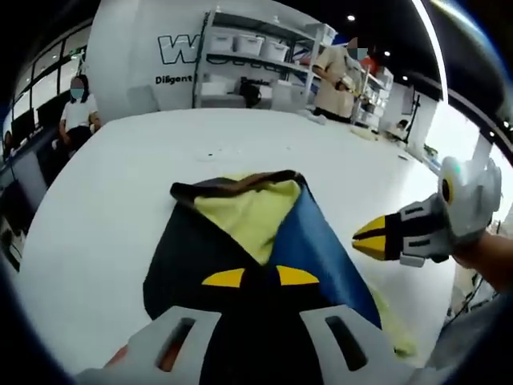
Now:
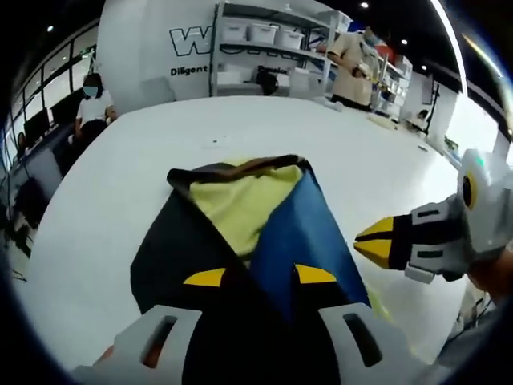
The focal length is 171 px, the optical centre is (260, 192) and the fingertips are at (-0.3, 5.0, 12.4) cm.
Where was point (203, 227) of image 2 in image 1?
[216, 239]
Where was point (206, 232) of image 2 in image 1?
[220, 244]
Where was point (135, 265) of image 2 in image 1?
[147, 280]
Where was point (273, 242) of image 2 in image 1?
[287, 253]
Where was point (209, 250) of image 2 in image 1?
[227, 264]
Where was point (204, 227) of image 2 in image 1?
[219, 239]
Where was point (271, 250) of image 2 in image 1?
[286, 260]
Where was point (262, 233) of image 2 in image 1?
[274, 245]
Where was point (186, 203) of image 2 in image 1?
[195, 217]
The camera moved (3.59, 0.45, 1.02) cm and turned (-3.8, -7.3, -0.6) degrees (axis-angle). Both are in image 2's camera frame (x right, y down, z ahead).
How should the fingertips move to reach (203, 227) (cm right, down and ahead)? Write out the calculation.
Same point in image 1: (216, 239)
Lens distortion: small
Corrected for the turn = (216, 239) rotated by (3.8, 7.3, 0.6) degrees = (239, 226)
Disparity in x = 239 - 203 = 36 px
Pixels from centre = 239 - 260 = -21 px
Depth = (focal length · move right - pixels from centre · move ahead) / disparity = (171 · 3.59 - (-21) · 1.02) / 36 = (613.89 - (-21.42)) / 36 = 635.31 / 36 = 17.6 cm
Right of the camera ≈ -6.3 cm
Down from the camera ≈ 3.8 cm
From the fingertips = (right, down, depth) - fingertips = (-6.3, 3.8, 17.6) - (-0.3, 5.0, 12.4) = (-6.0, -1.2, 5.2) cm
Would closing now pinch that exact spot? no
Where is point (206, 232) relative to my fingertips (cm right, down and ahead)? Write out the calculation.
Same point in image 1: (220, 244)
Lens distortion: small
Corrected for the turn = (220, 244) rotated by (3.8, 7.3, 0.6) degrees = (242, 231)
Disparity in x = 242 - 206 = 36 px
Pixels from centre = 242 - 260 = -18 px
Depth = (focal length · move right - pixels from centre · move ahead) / disparity = (171 · 3.59 - (-18) · 1.02) / 36 = (613.89 - (-18.36)) / 36 = 632.25 / 36 = 17.6 cm
Right of the camera ≈ -5.9 cm
Down from the camera ≈ 4.3 cm
From the fingertips = (right, down, depth) - fingertips = (-5.9, 4.3, 17.6) - (-0.3, 5.0, 12.4) = (-5.6, -0.7, 5.2) cm
Would closing now pinch that exact spot? no
